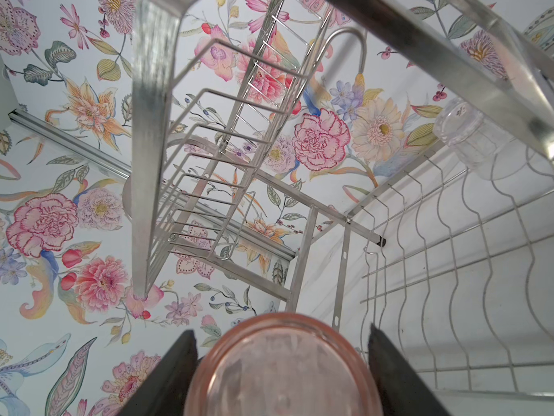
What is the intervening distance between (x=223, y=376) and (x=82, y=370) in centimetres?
76.5

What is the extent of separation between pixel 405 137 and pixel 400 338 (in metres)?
0.348

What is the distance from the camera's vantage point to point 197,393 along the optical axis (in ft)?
0.265

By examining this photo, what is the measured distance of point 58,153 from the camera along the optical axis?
2.669 ft

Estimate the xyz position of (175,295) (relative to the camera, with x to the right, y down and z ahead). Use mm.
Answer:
(-290, 230, 790)

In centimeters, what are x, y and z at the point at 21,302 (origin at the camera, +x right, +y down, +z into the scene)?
(-59.3, 20.3, 64.8)

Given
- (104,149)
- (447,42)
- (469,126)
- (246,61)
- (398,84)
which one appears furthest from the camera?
(104,149)

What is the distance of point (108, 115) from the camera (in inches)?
28.46

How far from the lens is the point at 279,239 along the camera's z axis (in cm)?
94.2

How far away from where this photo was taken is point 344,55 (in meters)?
0.462

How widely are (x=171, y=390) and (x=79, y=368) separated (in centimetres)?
76.6

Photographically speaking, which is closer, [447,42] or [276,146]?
[447,42]

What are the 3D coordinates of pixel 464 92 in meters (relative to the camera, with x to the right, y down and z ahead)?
(0.087, -0.051, 0.122)

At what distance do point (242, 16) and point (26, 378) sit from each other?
82.1cm

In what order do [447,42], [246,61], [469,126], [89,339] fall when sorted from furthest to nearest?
1. [89,339]
2. [246,61]
3. [469,126]
4. [447,42]

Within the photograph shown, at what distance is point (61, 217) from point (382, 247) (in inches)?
32.36

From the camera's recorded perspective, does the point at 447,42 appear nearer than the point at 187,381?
No

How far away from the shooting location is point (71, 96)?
70.7 cm

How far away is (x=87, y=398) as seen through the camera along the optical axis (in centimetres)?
63.1

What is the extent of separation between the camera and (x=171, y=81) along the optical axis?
8.4cm

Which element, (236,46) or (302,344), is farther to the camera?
(236,46)

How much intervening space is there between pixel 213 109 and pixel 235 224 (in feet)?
1.329

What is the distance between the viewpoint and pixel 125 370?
0.677 m
